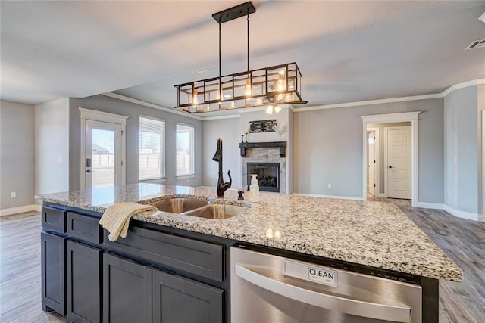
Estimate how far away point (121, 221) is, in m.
1.358
